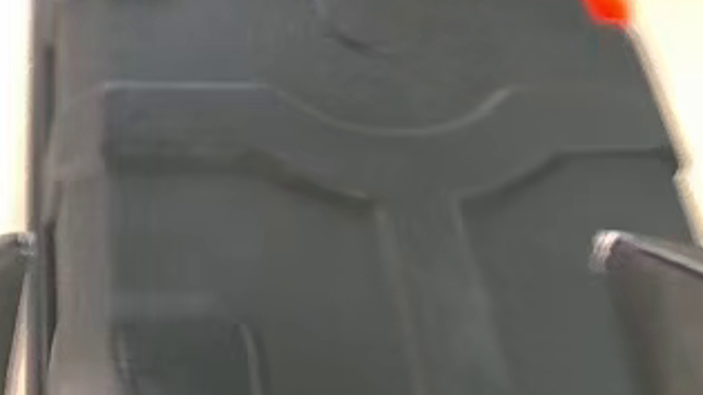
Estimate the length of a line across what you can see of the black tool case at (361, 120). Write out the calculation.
Real size: about 13.9 cm
Edge pixels: (34, 120), (659, 120)
Apparent size = 659 - 34 = 625 px
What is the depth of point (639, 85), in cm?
20.1
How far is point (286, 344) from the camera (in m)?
0.15
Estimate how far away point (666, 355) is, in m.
0.09
